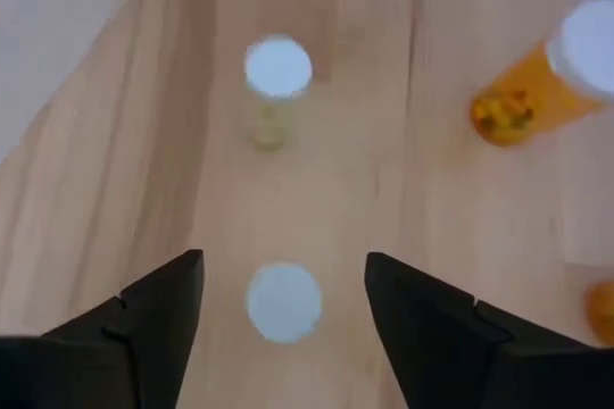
Q: Find the gripper displacement, left-right and up-down in the camera view, that aligns it with the small bottle at pixel (x=559, y=84). Give it in inches. Use signs: + is left and down.
A: [-4.5, -2.0]
Q: Find the gripper displacement, left-right and up-down in the camera view, that aligns it with the white cap at pixel (x=276, y=57). Give it in inches. Positive means left and down.
A: [+0.1, -2.4]
Q: Ignoring left-right and up-down, how far ahead of the fingers along the gripper's axis is the small bottle at pixel (x=559, y=84)? Give it in inches.
A: 2.5
